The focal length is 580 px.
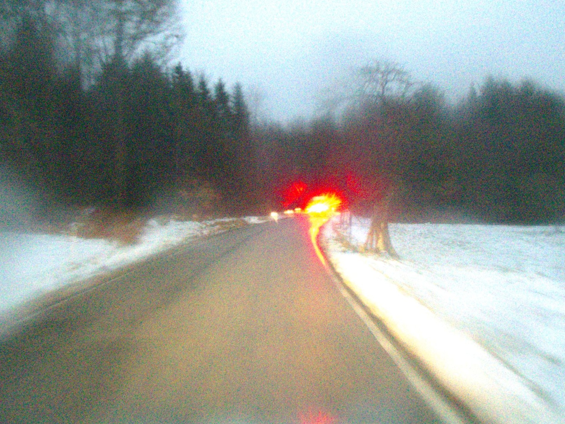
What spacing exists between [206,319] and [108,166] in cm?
5469

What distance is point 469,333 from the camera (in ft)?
25.0

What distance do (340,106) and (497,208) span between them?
4865 centimetres

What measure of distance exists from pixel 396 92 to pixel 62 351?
62.7 feet

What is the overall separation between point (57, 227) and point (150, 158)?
31954 mm

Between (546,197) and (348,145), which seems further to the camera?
(546,197)

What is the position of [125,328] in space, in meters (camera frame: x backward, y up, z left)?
(-7.80, -1.49, 2.12)

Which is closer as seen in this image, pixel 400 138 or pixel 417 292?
pixel 417 292

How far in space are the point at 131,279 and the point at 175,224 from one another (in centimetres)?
2873

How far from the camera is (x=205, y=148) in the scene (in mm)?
76180

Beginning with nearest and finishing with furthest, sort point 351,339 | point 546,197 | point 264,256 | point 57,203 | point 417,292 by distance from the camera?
point 351,339, point 417,292, point 264,256, point 57,203, point 546,197

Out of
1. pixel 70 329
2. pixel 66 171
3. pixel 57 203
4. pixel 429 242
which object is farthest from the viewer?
pixel 66 171

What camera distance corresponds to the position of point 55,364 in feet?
20.1

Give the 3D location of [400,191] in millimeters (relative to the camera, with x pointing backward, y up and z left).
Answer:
(-22611, 745, -4550)

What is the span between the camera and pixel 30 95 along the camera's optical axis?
55.3 metres

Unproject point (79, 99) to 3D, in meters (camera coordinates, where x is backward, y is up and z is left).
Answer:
(-58.41, 10.91, 20.61)

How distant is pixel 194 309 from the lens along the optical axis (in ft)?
29.4

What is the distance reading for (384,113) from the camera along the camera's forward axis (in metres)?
22.3

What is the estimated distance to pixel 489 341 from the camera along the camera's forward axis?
292 inches

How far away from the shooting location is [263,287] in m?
11.5

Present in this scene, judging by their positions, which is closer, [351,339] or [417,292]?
[351,339]

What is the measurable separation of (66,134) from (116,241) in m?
21.9

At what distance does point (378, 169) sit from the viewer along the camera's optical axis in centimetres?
2417
